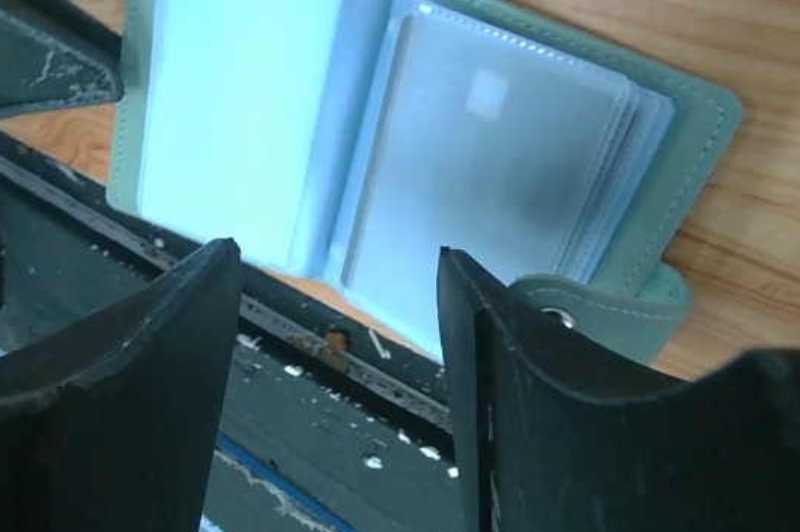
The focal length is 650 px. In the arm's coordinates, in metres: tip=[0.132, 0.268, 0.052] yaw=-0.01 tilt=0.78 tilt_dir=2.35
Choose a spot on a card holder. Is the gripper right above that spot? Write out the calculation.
Card holder: at (406, 155)
Going straight down, the gripper lands at: (402, 214)
Gap right in the picture ≈ 0.001 m
Gap up in the picture ≈ 0.016 m
Picture right, in the arm's axes = (cos(yaw), sin(yaw)) = (cos(-0.01), sin(-0.01)) = (1.000, -0.010)
Picture up, in the arm's axes = (-sin(yaw), cos(yaw)) = (0.010, 1.000)
Move = gap right × picture right + gap up × picture up = 0.001 × (1.000, -0.010) + 0.016 × (0.010, 1.000) = (0.001, 0.016) m
Goal = tip + move = (0.132, 0.268) + (0.001, 0.016) = (0.133, 0.284) m
Length of the move = √(0.001² + 0.016²) = 0.016 m
Lined up (within 0.02 m)? 0.016 < 0.02, so yes
